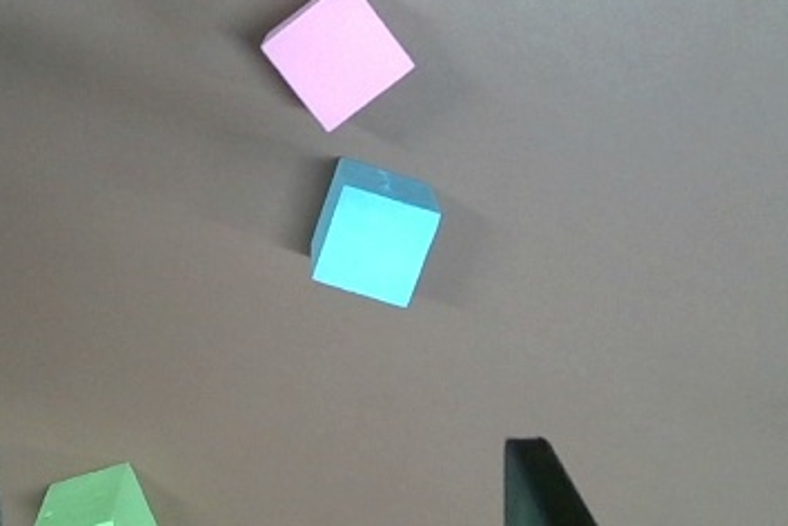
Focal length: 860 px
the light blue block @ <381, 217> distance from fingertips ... 32.6 cm.
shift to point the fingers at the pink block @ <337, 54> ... 2.8 cm to the right, then 6.9 cm up.
